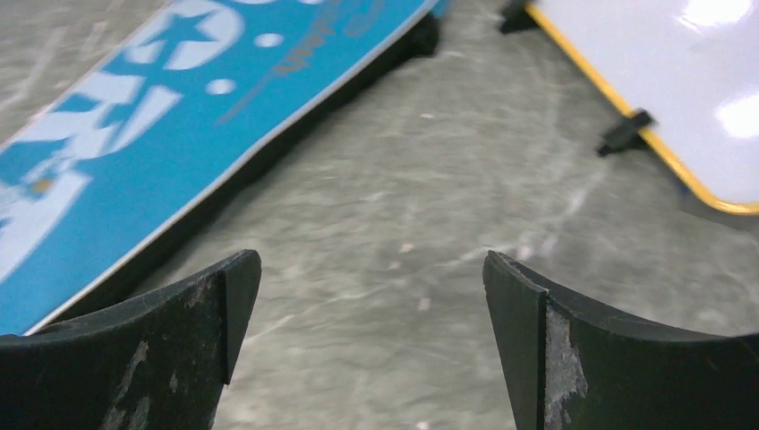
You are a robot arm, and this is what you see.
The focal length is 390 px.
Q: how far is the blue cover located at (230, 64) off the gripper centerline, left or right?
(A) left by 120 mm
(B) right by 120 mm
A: (A) left by 120 mm
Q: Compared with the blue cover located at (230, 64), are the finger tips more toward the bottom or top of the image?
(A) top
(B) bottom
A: (B) bottom
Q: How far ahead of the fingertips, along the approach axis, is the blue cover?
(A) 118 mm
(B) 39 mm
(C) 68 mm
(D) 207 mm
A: (D) 207 mm
